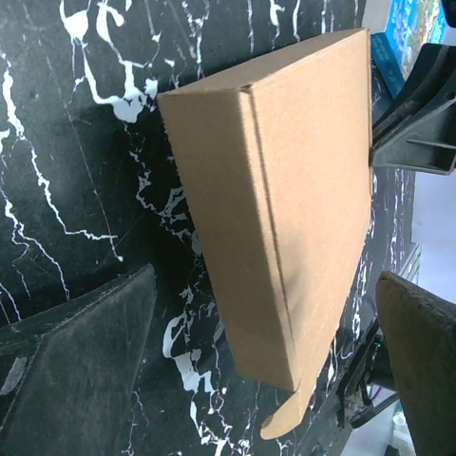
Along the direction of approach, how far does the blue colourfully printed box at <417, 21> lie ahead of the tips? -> About 336mm along the axis.
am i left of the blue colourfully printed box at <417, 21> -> Yes
